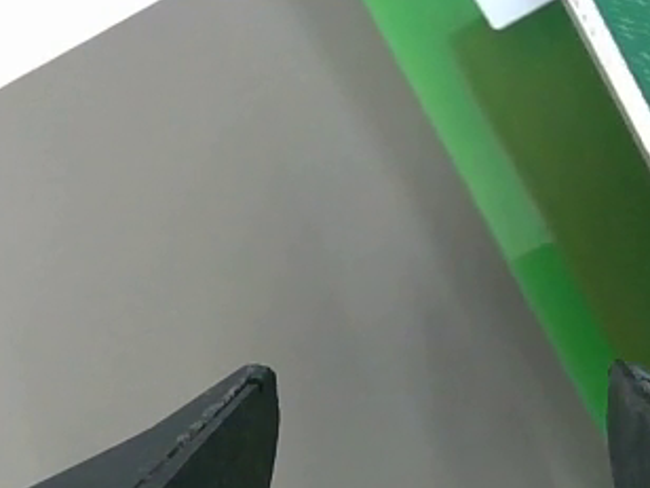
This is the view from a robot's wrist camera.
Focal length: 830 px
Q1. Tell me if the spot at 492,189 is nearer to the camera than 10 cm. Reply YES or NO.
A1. NO

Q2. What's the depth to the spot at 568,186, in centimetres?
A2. Approximately 19.4 cm.

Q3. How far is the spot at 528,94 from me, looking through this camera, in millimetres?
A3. Depth: 203 mm.

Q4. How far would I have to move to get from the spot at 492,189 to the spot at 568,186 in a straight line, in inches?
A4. It's about 0.7 in.

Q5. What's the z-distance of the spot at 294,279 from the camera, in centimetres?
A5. I'd say 21.2 cm.

